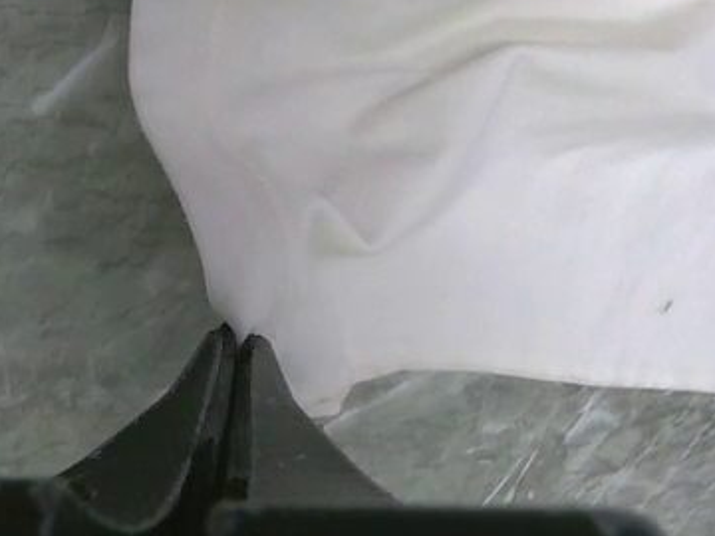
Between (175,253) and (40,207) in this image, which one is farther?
(175,253)

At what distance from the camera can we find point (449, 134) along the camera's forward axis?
21.6 centimetres

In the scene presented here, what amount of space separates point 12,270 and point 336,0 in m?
0.10

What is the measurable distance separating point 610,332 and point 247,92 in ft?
0.53

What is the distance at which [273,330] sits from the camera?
0.21 meters

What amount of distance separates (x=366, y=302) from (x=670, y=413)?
6.42 inches

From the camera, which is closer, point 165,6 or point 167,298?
point 165,6

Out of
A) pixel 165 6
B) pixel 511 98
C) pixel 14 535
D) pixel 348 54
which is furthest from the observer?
pixel 511 98

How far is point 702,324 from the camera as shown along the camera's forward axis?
0.991 ft

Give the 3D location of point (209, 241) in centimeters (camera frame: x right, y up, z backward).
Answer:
(-3.8, 0.7, -19.6)

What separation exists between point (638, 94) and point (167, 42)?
0.14m

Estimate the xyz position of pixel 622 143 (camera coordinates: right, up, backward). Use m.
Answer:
(0.081, 0.038, -0.247)

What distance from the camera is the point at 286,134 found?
7.78 inches

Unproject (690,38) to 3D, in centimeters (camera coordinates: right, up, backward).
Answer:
(9.7, 6.8, -23.8)

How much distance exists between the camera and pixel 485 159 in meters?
0.23

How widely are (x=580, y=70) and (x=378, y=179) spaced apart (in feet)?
0.22

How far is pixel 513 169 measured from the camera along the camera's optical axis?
0.767ft

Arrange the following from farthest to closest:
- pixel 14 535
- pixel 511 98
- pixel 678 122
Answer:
pixel 678 122, pixel 511 98, pixel 14 535

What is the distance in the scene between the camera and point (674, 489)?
35.0 centimetres

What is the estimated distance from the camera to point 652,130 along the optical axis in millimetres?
248

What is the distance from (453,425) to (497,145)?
100 millimetres

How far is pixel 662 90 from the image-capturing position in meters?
0.24

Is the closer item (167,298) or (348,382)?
(167,298)
